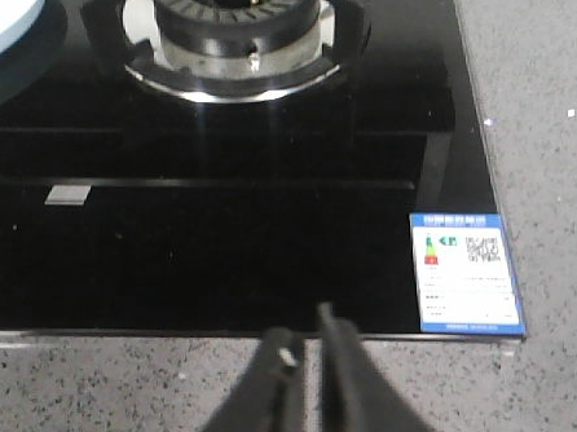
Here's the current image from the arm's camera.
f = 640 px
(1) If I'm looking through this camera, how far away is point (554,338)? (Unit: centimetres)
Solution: 28.9 cm.
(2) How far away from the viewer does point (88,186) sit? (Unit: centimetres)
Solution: 34.4 cm.
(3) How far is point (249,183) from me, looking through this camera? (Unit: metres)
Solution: 0.342 m.
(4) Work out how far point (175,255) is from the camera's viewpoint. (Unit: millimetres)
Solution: 316 mm.
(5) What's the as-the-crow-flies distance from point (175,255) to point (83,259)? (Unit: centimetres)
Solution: 4.5 cm.
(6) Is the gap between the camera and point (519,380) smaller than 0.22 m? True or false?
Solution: False.
